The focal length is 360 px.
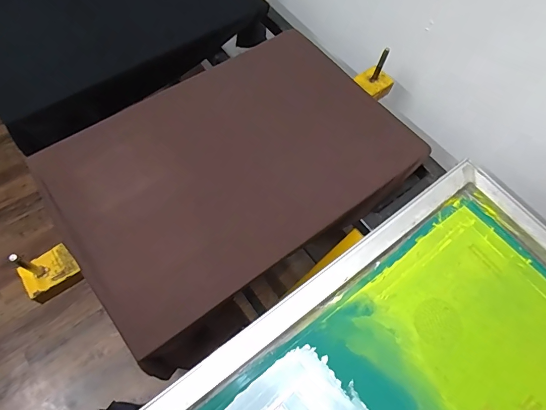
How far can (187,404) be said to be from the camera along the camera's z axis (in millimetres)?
450

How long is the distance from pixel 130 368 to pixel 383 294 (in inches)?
40.54

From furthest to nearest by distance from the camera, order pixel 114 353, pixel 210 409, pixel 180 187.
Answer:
pixel 114 353, pixel 180 187, pixel 210 409

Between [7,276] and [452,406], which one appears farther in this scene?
[7,276]

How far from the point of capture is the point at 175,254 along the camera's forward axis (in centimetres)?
58.9

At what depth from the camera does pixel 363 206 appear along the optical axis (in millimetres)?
664

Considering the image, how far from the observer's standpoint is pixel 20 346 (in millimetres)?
1212

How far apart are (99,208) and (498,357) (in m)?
0.637

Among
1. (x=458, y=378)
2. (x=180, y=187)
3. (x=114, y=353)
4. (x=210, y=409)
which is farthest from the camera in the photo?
(x=114, y=353)

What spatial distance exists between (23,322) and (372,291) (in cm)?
128.1

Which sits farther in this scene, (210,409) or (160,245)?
(160,245)

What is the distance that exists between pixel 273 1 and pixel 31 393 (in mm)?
1506

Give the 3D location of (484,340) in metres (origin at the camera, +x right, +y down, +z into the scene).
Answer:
(0.308, 0.197, 0.543)

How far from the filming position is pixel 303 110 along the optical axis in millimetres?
662

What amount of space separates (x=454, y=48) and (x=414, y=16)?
10.7 centimetres

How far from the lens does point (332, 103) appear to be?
2.229 ft

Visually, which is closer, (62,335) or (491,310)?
(491,310)

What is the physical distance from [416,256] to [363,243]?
3.67 inches

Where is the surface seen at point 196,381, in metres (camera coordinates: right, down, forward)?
(-0.098, 0.226, 0.461)

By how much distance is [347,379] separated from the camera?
1.652 feet

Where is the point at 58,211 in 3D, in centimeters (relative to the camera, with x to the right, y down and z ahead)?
(-33.9, 1.0, 55.9)

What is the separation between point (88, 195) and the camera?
57.0cm

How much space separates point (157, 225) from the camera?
1.916 ft
